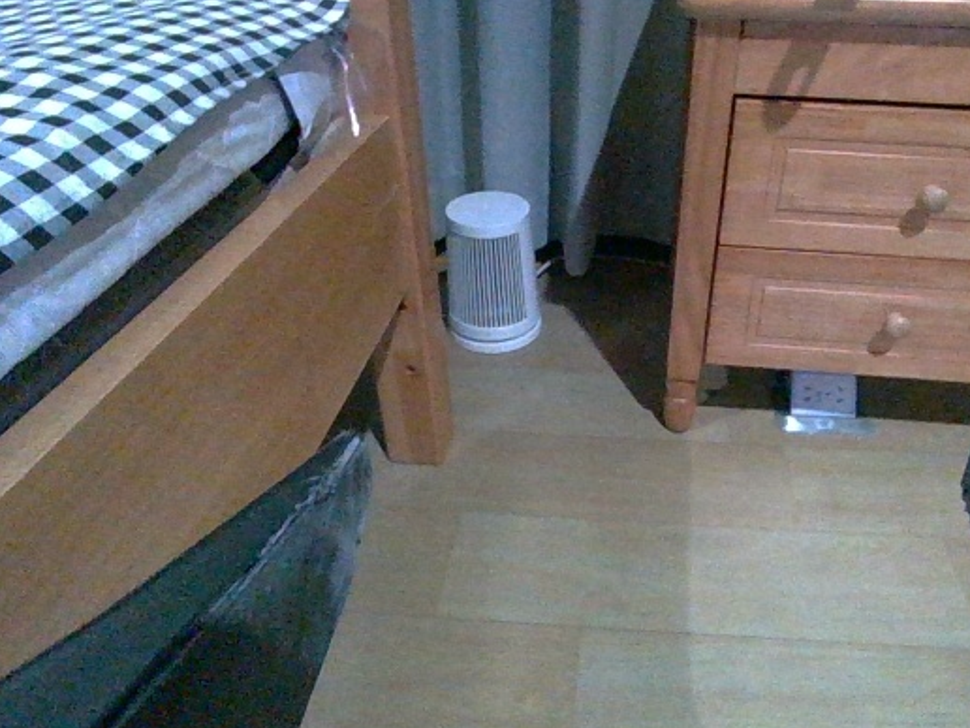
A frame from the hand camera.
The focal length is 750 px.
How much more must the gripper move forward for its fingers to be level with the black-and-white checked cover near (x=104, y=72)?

Something like 281 millimeters.

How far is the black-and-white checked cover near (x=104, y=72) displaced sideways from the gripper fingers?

Best guess: 241 millimeters to the left.

